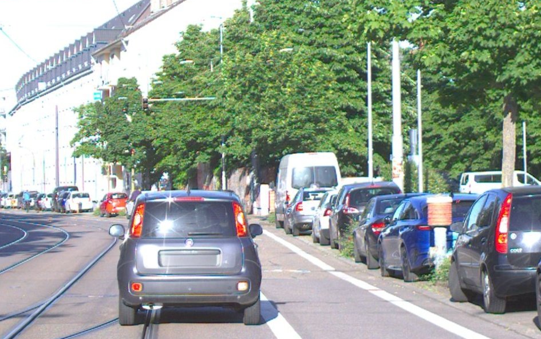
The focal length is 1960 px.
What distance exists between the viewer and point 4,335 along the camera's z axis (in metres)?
20.7

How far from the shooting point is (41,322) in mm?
22709

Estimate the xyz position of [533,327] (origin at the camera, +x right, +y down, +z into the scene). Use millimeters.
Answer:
(2857, 1698, 21360)

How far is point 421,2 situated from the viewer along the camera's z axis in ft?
95.6

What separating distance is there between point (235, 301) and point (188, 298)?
51 cm

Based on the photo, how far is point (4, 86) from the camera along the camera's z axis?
7889 centimetres

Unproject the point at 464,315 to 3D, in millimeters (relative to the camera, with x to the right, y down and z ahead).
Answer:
(2384, 1782, 24218)

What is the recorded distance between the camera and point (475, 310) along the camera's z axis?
25.3 m

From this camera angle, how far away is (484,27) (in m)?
28.0

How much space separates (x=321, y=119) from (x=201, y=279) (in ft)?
174

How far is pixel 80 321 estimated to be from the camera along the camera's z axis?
2273 cm

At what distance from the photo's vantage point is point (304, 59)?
7430 centimetres

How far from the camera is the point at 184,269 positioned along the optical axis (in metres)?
21.0

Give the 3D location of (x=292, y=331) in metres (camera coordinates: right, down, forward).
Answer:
(0.24, 1.73, 21.09)
